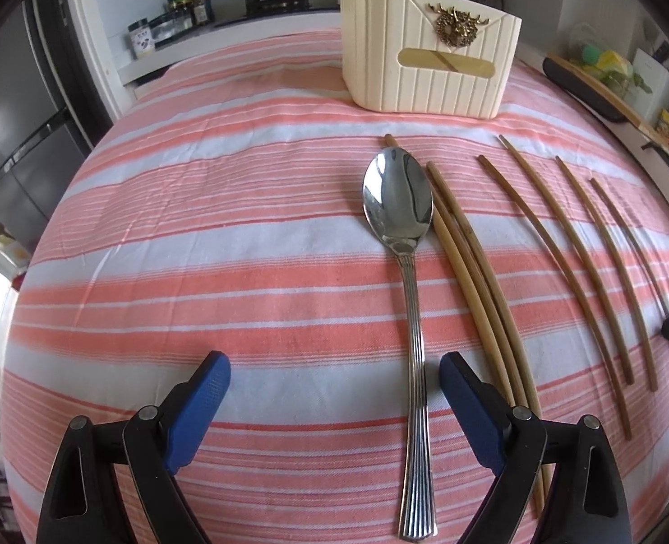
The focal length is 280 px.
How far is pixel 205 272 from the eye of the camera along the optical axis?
0.139 meters

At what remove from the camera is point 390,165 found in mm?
148

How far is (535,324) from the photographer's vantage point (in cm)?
11.6

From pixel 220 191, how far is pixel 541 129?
34.0cm

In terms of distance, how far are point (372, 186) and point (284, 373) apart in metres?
0.106

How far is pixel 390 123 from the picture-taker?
0.210 metres

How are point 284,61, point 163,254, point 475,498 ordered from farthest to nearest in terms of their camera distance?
point 284,61 → point 163,254 → point 475,498

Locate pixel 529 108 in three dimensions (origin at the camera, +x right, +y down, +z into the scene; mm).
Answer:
(255, -216, 251)

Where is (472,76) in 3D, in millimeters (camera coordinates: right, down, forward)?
(126, -179, 186)

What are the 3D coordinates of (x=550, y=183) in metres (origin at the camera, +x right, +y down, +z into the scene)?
(0.184, -0.076, 0.176)

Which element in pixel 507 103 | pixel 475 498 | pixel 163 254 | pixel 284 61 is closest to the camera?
pixel 475 498

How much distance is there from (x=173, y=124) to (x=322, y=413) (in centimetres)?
30.5

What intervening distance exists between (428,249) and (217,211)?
12.7 cm

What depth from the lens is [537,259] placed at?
13.7cm

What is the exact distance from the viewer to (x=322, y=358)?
4.53 inches

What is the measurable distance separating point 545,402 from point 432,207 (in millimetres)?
120

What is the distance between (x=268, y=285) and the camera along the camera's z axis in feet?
0.438

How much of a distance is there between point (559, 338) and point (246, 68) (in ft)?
1.522

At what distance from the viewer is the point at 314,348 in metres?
0.117

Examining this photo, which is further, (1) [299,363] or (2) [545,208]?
(2) [545,208]

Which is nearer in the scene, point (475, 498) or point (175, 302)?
point (475, 498)

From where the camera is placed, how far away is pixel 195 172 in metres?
0.185
